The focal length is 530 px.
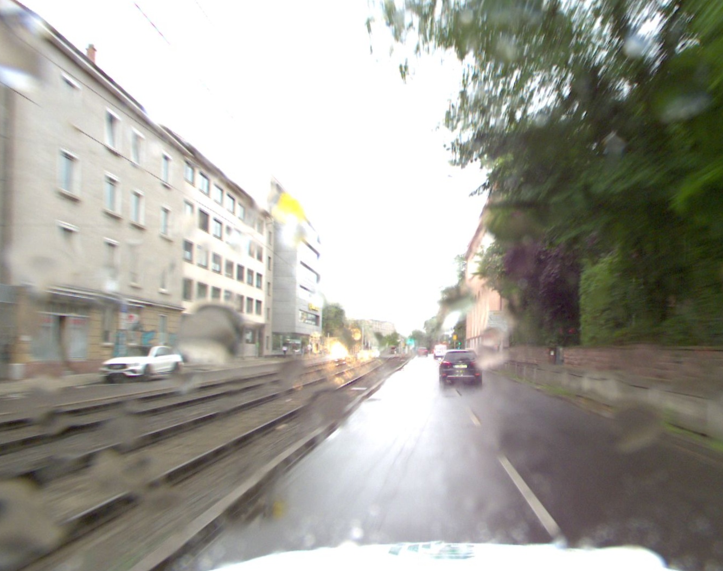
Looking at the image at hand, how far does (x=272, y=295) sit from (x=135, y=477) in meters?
59.8

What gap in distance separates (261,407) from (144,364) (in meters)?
13.7

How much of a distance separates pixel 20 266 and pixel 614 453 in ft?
79.7

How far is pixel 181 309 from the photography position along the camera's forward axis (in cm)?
3754

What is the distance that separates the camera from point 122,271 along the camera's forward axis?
101 feet

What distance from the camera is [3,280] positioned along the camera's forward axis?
76.9 feet

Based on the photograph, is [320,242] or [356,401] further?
[320,242]

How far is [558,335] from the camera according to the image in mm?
26535

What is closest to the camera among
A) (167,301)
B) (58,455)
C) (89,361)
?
(58,455)

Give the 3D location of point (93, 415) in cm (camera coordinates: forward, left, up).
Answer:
(1193, 571, -282)

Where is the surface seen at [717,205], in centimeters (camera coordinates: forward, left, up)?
(1089, -780, 174)

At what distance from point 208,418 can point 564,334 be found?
2135cm

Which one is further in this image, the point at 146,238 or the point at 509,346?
the point at 509,346

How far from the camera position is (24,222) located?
78.3ft

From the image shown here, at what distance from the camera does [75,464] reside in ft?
22.1

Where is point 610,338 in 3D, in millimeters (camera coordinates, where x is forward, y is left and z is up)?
(18169, -9147, -1909)

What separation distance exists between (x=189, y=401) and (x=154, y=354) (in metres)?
13.3

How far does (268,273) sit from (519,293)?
3767 centimetres

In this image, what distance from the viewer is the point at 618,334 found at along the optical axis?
56.5 feet

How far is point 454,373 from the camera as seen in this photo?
67.3ft

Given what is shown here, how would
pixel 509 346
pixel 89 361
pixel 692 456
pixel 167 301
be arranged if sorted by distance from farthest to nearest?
pixel 509 346 > pixel 167 301 > pixel 89 361 > pixel 692 456

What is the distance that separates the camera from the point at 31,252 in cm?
2413

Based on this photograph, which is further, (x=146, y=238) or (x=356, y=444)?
(x=146, y=238)
